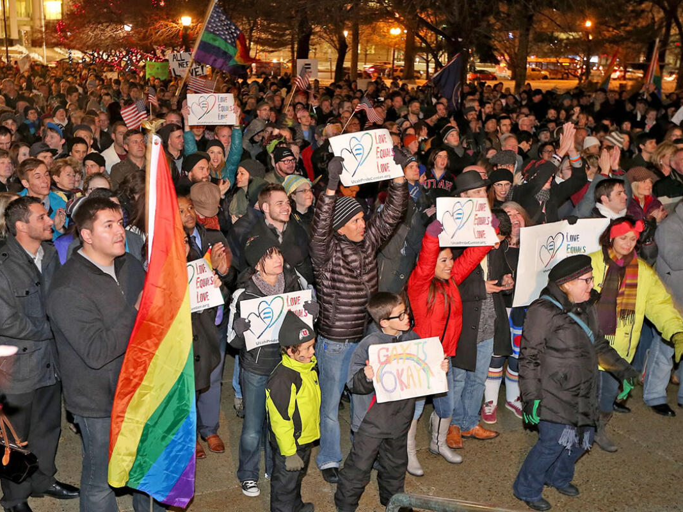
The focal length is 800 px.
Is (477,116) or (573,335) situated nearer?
(573,335)

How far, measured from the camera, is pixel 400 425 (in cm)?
500

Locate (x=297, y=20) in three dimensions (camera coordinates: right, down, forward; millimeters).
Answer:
(-1517, -8102, 27431)

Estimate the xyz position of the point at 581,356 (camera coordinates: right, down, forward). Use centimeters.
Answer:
(155, 65, 516)

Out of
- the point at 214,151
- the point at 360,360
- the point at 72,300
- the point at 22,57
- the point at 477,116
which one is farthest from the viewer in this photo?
the point at 22,57

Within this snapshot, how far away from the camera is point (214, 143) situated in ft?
29.1

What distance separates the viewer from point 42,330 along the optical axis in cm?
484

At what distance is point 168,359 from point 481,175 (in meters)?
4.15

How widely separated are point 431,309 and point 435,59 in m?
24.8

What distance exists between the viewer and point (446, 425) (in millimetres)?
6000

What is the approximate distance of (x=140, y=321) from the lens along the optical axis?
4.16 m

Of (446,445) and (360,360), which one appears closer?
(360,360)

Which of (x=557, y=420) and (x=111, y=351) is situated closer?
(x=111, y=351)

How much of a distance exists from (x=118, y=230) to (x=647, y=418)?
4.85 metres

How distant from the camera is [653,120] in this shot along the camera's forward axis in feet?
58.7

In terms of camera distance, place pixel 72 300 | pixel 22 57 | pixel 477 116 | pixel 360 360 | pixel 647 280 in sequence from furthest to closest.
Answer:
pixel 22 57
pixel 477 116
pixel 647 280
pixel 360 360
pixel 72 300

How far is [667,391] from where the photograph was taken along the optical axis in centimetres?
745

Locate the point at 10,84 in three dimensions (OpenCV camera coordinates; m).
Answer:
(-7.63, -3.96, 18.37)

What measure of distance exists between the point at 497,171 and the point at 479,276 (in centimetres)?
175

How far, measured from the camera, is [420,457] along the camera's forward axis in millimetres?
6038

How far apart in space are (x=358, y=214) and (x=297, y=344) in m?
1.09

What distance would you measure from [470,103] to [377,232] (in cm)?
1415

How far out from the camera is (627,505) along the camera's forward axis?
5497mm
